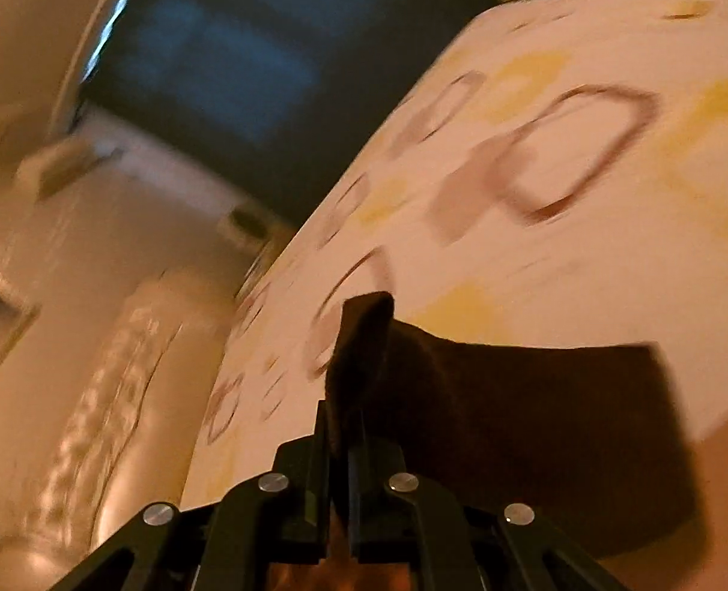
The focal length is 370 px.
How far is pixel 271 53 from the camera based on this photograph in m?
2.252

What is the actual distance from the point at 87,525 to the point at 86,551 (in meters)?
0.097

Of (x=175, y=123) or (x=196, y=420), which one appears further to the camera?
(x=175, y=123)

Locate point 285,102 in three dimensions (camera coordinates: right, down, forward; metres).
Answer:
(-0.564, -1.460, 2.469)

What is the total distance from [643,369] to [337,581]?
0.359 m

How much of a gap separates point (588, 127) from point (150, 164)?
10.630 feet

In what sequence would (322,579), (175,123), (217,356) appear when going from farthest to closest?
(175,123)
(217,356)
(322,579)

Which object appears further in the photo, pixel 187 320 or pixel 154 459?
pixel 187 320

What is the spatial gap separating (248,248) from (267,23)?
1746 millimetres

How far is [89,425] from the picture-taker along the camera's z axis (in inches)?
41.10

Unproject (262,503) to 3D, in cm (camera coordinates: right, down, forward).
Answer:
(-2.1, 4.3, 6.6)

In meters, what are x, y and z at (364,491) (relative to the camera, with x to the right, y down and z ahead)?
(0.001, 0.044, 0.075)

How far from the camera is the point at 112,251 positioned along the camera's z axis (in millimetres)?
1909

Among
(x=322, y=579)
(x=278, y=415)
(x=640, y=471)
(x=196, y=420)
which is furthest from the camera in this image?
(x=196, y=420)

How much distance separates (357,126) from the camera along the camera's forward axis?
100.73 inches

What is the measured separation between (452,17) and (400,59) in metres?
0.535

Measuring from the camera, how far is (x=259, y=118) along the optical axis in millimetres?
2531

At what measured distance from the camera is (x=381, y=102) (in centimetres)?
244.9

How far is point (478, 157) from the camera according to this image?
1.843ft

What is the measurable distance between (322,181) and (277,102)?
2.376 ft

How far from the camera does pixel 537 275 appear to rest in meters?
0.341

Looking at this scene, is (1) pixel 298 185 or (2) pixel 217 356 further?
(1) pixel 298 185

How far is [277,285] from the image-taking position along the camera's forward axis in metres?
1.372
